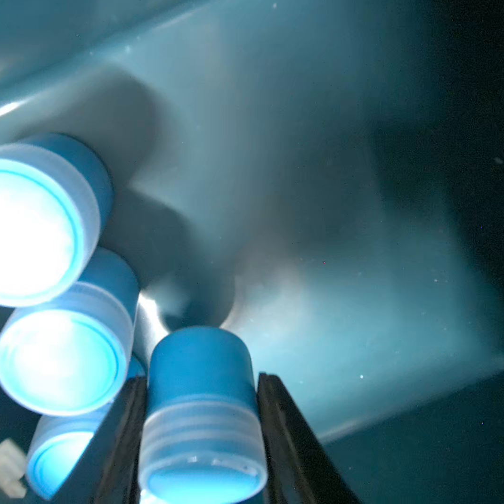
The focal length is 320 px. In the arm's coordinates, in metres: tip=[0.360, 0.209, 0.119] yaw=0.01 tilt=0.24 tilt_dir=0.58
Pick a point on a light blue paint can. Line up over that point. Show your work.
Light blue paint can: pixel (201, 408)
Spot straight below the gripper: (210, 398)
Gap right in the image ≈ -0.006 m
Gap up in the image ≈ 0.013 m (measured in the arm's xy plane; from this camera angle, the point appears below the landing spot)
Image right, in the arm's axes = (cos(yaw), sin(yaw)) = (cos(0.01), sin(0.01)) = (1.000, 0.010)
Image up, in the arm's axes = (-sin(yaw), cos(yaw)) = (-0.010, 1.000)
Move = gap right × image right + gap up × image up = -0.006 × (1.000, 0.010) + 0.013 × (-0.010, 1.000) = (-0.006, 0.013) m
Target = tip + move = (0.360, 0.209) + (-0.006, 0.013) = (0.354, 0.222) m
Length of the move = √((-0.006)² + 0.013²) = 0.014 m
Lined up to begin with (within 0.02 m)? 0.014 < 0.02, so yes
